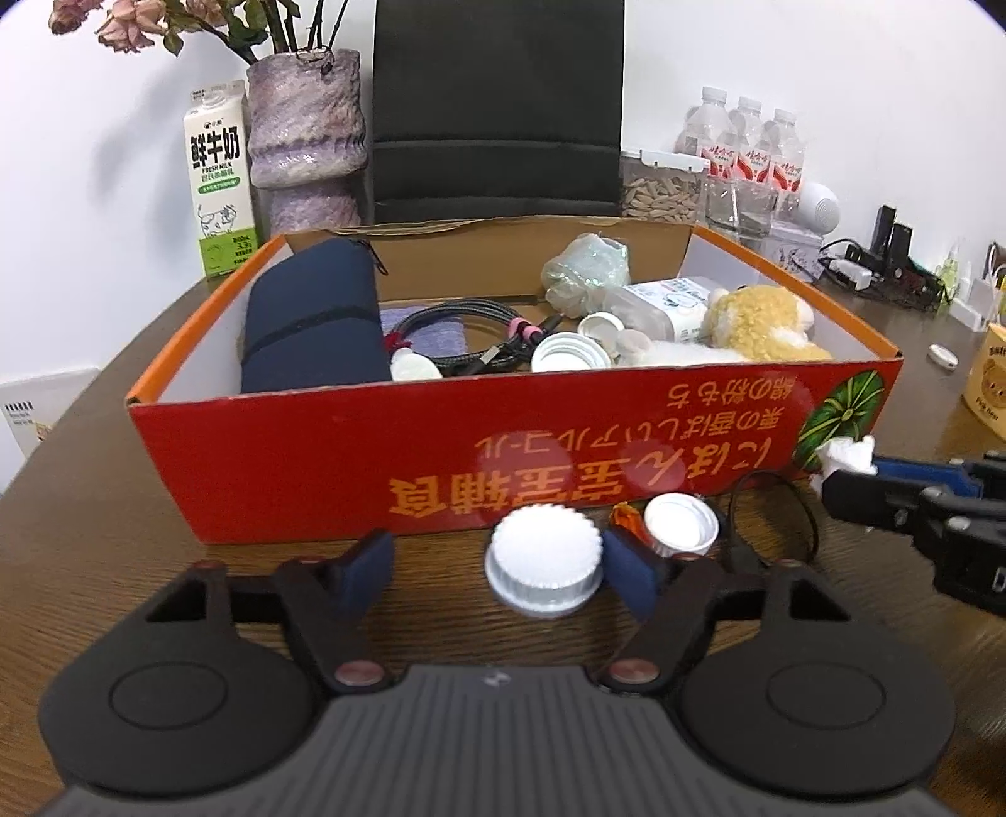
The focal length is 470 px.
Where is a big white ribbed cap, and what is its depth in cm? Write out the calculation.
Position in the image: (542, 565)
Edge pixels: (485, 560), (601, 560)
Span in pixels = 601 - 485 = 116 px
Actual span ≈ 4.0 cm
Distance = focal length · actual span / span in pixels = 470 · 4.0 / 116 = 16.2 cm
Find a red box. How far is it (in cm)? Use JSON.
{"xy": [439, 465], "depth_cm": 15.1}
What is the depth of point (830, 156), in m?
0.517
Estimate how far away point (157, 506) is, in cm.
18.1
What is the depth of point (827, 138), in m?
0.498
